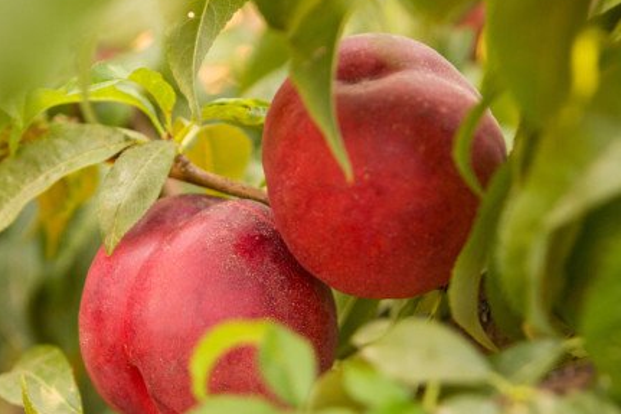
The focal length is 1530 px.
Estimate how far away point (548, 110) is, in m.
0.35
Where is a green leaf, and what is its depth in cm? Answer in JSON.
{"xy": [320, 59], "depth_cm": 37.6}
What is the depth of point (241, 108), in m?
0.51
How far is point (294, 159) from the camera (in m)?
0.44
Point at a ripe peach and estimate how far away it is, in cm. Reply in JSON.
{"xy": [388, 170], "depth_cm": 42.9}
